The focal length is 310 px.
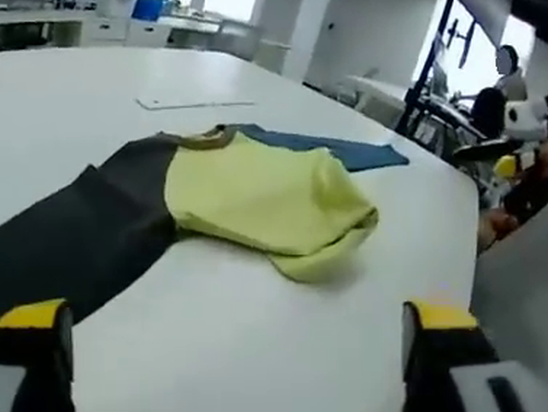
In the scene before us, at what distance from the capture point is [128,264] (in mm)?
220

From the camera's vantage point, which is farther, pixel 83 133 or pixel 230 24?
pixel 230 24

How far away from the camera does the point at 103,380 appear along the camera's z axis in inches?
5.58

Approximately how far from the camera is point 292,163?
0.453 metres

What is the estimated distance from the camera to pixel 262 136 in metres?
0.514

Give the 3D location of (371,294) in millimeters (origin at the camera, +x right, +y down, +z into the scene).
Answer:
(98, 88, 286)

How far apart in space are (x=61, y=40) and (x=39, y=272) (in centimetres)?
277.7

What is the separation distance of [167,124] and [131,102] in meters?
0.107

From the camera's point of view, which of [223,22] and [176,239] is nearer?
[176,239]

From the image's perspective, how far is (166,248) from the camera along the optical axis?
0.251 meters

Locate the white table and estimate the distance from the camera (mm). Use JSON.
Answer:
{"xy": [294, 373], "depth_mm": 194}

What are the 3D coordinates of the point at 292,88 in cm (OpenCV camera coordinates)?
(7.3, -40.5, 101.2)

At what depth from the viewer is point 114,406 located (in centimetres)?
13.1

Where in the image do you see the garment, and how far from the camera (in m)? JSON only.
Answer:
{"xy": [236, 192], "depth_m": 0.342}

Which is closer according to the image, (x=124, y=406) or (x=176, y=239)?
(x=124, y=406)

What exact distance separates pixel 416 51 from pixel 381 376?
209.81 inches

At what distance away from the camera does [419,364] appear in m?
0.079

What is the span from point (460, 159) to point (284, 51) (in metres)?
4.008

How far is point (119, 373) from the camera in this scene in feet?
0.494
